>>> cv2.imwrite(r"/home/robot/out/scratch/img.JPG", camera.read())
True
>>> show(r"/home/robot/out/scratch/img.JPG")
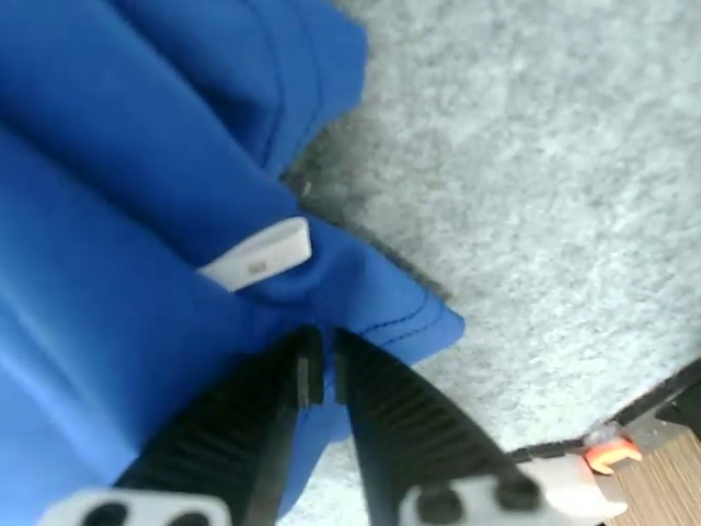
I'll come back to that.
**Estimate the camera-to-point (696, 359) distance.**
0.173 m

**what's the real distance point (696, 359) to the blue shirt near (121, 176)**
0.189 m

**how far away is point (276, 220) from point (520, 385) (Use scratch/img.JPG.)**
0.113 m

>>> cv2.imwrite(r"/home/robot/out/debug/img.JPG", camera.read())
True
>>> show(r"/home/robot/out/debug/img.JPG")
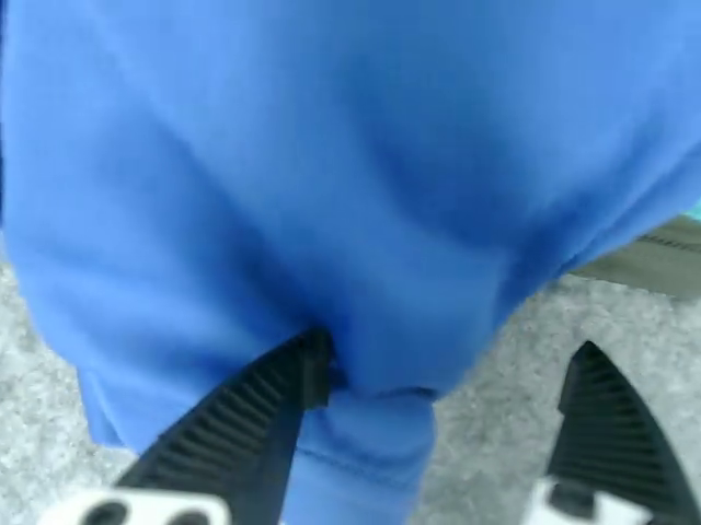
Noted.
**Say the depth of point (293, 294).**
0.141 m

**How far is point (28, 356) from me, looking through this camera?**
0.190 m

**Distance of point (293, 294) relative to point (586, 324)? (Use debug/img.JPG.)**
0.110 m

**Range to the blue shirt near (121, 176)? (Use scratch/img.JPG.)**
0.082 m

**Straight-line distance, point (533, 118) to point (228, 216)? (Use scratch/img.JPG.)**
0.062 m

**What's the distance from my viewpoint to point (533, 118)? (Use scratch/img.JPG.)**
0.097 m

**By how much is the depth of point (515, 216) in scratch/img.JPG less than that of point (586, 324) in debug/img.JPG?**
0.066 m

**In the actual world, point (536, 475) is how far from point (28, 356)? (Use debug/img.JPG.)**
0.200 m

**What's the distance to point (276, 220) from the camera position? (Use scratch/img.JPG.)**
0.094 m

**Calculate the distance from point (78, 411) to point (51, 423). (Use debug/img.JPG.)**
0.012 m

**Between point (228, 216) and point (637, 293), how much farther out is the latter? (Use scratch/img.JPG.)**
0.049 m

